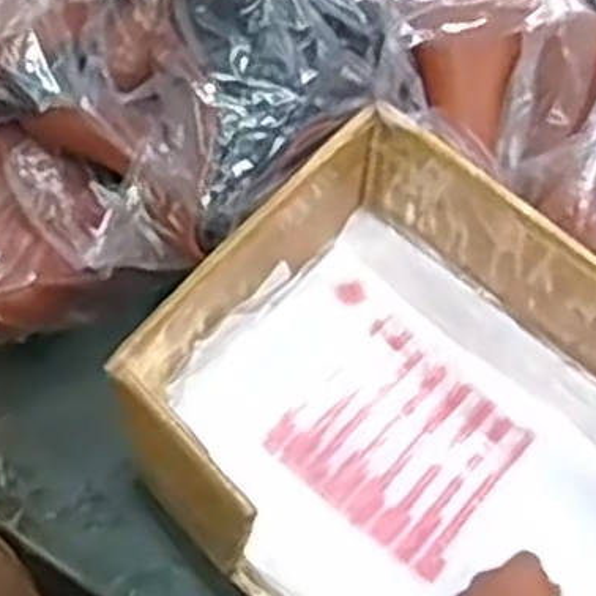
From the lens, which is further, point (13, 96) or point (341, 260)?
point (341, 260)

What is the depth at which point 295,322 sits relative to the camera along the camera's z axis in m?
0.963

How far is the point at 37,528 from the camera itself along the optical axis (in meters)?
0.900

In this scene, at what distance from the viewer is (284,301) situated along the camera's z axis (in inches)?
37.63

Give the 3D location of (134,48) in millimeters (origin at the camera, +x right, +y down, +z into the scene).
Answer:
(-126, -193, 861)

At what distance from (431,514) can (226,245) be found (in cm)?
28.4

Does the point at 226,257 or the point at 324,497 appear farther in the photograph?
the point at 324,497

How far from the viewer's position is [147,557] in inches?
35.57

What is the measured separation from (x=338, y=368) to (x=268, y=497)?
12.7 cm

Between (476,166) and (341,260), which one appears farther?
(341,260)

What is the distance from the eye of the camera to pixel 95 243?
2.941 ft

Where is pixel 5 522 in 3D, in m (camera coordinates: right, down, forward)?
(-0.234, 0.180, 0.898)

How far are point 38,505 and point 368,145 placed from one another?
39.4 cm

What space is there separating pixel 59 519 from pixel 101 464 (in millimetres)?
57

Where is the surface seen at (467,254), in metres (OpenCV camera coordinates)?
(0.138, -0.035, 0.895)

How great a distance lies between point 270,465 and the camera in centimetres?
89.4

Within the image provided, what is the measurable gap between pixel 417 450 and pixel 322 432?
0.081 m

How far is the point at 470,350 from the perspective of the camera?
926mm

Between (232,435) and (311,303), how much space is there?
0.146 meters

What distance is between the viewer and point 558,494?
34.66 inches

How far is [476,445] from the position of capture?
0.899m
